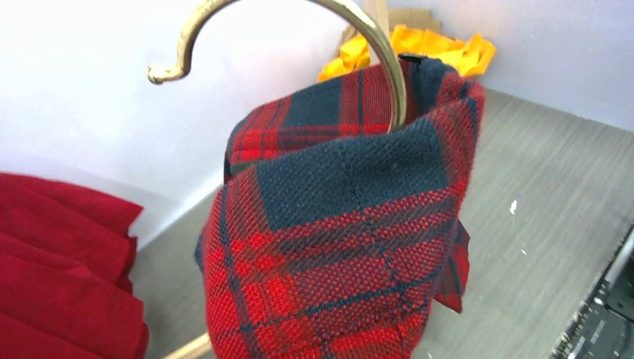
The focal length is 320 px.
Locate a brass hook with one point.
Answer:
[394,67]

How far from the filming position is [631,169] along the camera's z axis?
1.488 ft
